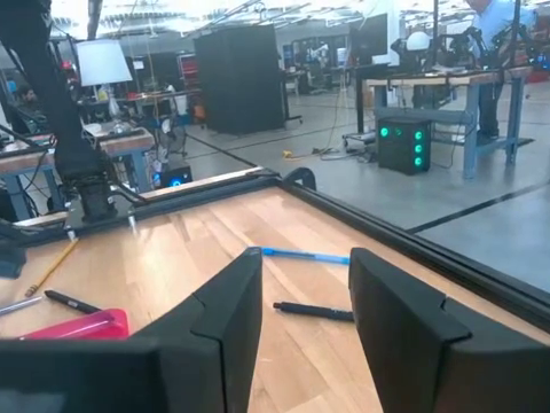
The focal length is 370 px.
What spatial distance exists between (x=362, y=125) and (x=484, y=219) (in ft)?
8.005

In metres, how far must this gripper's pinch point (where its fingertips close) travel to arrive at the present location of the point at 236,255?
0.438

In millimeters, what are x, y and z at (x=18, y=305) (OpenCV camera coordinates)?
(-327, 126, 465)

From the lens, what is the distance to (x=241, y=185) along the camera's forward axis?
819mm

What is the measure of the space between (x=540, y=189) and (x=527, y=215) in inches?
22.41

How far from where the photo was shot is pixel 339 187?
3.600m

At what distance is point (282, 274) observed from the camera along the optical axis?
0.470m

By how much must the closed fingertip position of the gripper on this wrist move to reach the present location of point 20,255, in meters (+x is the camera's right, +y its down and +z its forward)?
(-0.229, 0.023, 0.205)

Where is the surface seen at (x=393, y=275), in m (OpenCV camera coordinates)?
(0.026, 0.015, 0.082)

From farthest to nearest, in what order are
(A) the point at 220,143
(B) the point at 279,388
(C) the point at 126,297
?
(A) the point at 220,143, (C) the point at 126,297, (B) the point at 279,388

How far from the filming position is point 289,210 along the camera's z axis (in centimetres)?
68.0

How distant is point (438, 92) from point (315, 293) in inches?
149.56

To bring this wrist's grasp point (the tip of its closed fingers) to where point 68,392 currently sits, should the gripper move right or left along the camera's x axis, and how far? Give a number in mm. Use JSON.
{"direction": "left", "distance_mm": 30}

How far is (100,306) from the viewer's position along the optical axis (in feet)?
1.469

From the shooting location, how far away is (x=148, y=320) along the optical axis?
0.410 m

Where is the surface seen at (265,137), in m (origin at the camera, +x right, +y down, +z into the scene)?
(-0.138, -0.974, 5.219)

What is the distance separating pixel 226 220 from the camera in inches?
26.52

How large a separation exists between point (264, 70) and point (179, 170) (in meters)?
2.648

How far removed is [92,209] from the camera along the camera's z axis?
2.287 ft

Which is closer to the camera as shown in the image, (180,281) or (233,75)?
(180,281)

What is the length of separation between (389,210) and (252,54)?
3283 mm

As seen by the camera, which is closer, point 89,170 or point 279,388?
point 279,388

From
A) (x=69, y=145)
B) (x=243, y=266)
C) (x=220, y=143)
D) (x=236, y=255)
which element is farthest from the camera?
(x=220, y=143)

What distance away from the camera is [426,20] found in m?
3.772

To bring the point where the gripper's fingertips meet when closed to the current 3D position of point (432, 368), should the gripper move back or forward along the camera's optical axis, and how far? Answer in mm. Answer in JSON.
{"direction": "back", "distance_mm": 50}

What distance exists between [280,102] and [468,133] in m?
2.784

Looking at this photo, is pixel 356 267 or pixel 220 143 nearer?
pixel 356 267
